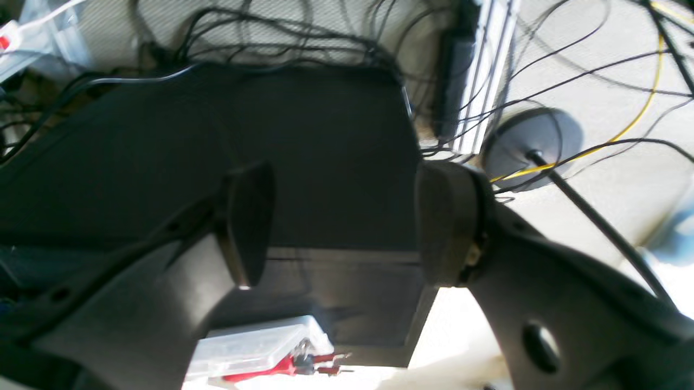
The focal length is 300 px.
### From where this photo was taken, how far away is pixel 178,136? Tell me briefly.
Depth: 37.0 centimeters.

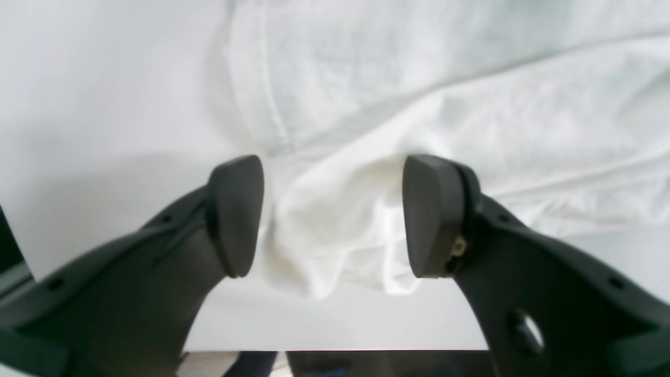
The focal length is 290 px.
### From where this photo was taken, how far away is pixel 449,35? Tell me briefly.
Depth: 13.5 centimeters.

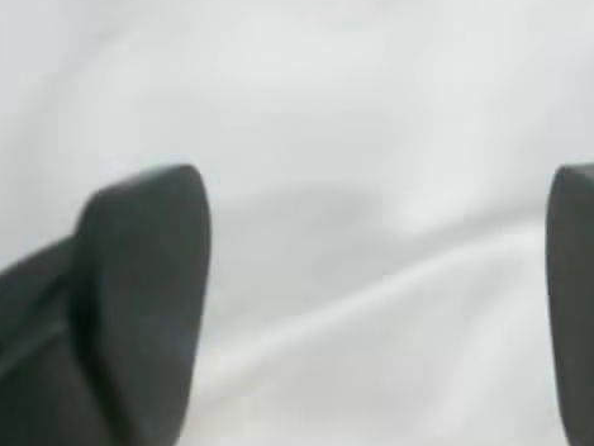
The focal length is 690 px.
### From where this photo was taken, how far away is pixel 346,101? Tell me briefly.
Depth: 18.0 centimeters.

